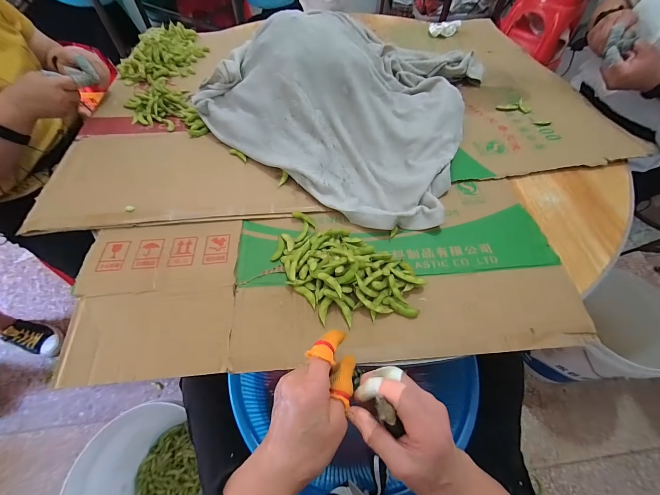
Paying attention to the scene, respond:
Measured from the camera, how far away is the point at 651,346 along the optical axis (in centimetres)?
82.8

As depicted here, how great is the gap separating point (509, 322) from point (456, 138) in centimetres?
36.2

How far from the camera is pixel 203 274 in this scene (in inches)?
16.43

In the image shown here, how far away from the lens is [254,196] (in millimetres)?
502

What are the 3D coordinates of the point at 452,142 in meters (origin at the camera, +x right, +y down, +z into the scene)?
(0.239, -0.205, 0.546)

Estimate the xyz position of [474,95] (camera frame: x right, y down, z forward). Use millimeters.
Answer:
(373, -392, 719)

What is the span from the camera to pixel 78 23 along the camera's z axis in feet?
5.376

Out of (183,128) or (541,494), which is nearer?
(183,128)

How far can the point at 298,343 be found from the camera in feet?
1.212

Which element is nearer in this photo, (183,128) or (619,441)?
(183,128)

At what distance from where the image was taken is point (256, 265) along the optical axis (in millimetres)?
461

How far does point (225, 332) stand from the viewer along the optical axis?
37.4 centimetres

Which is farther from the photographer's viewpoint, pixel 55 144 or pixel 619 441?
pixel 619 441

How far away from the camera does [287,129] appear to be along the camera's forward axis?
1.694ft

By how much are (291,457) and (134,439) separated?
2.738ft

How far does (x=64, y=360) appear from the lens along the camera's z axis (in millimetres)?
364

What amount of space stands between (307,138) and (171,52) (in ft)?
1.832

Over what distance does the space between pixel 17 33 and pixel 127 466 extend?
1.108 m

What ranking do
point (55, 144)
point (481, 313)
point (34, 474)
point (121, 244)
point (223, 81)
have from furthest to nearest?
point (34, 474)
point (55, 144)
point (223, 81)
point (121, 244)
point (481, 313)

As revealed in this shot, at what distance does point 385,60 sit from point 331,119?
0.289 m

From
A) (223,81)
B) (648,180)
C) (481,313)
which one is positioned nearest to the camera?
(481,313)

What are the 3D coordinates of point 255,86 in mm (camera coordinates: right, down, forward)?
(-141, -302, 523)

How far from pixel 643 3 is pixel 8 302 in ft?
8.159
